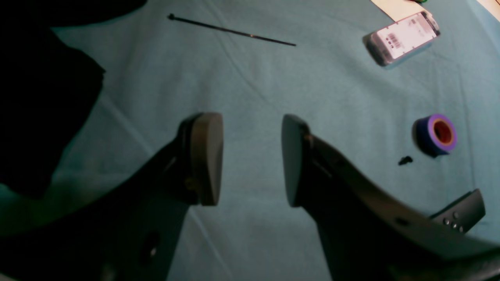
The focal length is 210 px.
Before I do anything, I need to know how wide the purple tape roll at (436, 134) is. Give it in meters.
0.05 meters.
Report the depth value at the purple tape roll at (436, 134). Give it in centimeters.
29 centimeters.
